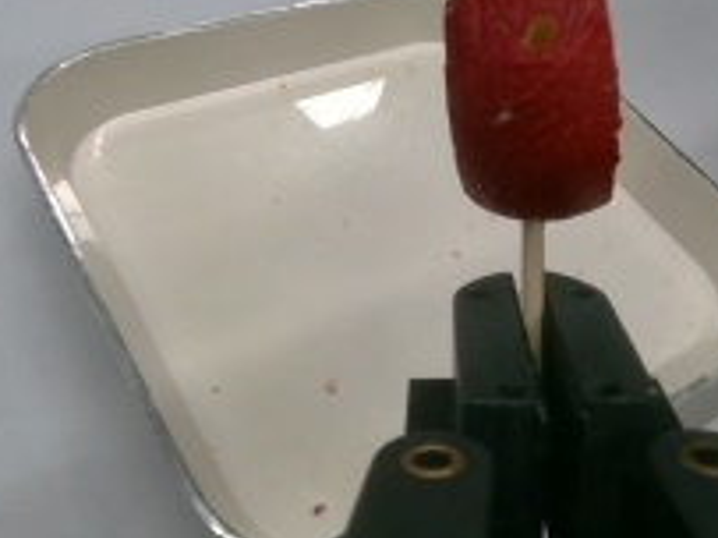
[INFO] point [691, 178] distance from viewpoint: 0.199 m.
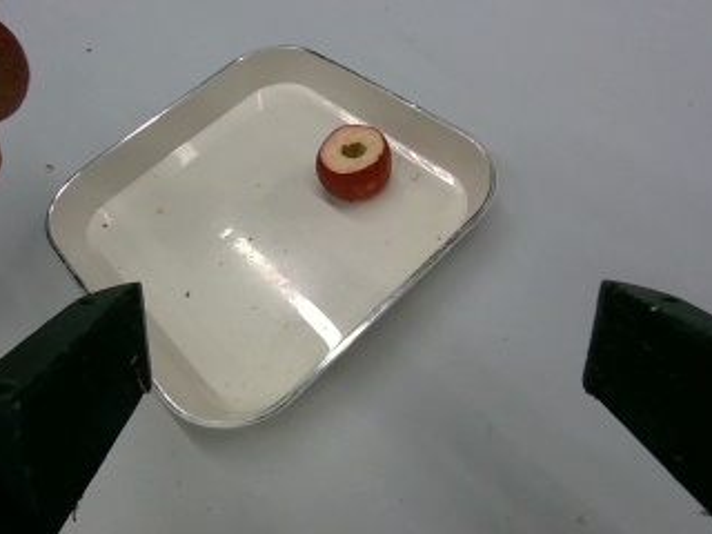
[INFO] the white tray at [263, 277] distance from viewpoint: 0.190 m.
